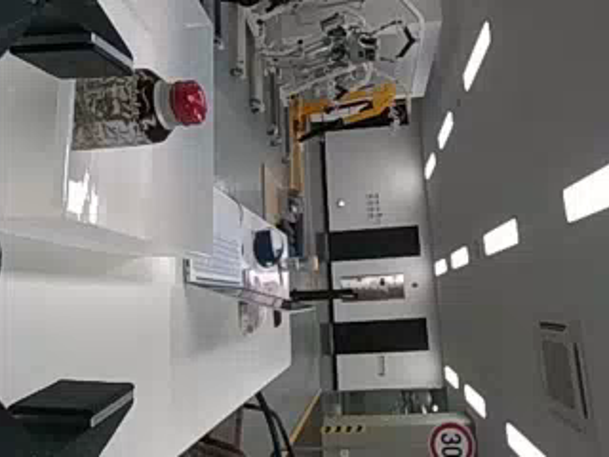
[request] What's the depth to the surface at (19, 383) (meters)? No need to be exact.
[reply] 0.35 meters.
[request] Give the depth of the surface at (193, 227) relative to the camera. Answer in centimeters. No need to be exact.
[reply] 53 centimeters.
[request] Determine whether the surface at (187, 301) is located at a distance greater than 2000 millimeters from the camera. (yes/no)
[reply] No.
